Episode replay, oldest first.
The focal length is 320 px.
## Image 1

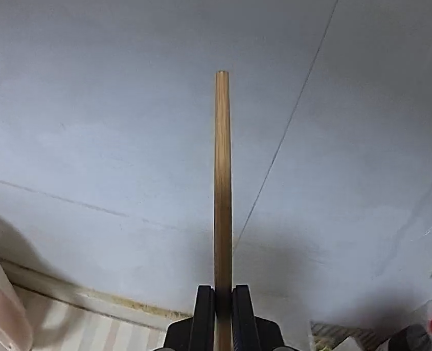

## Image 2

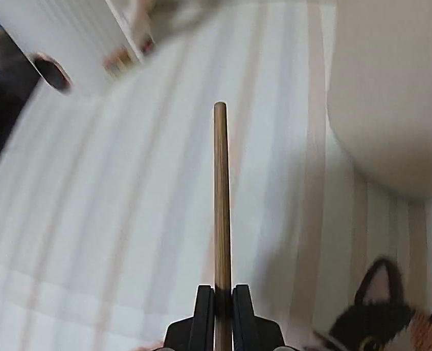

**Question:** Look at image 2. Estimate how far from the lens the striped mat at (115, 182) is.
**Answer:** approximately 10.8 inches

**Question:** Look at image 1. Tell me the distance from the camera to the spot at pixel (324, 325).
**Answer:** approximately 16.6 inches

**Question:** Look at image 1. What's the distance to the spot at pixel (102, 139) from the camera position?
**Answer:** approximately 10.6 inches

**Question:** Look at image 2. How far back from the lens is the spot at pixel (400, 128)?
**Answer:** approximately 6.4 inches

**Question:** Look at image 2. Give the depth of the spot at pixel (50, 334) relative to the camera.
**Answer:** approximately 8.5 inches

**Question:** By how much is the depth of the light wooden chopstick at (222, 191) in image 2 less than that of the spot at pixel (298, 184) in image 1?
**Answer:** 5.3 inches

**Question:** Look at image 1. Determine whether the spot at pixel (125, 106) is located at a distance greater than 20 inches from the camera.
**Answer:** no

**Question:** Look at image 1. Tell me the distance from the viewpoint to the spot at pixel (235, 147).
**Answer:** approximately 10.2 inches

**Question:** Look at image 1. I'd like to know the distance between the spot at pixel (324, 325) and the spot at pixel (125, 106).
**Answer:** approximately 16.3 inches

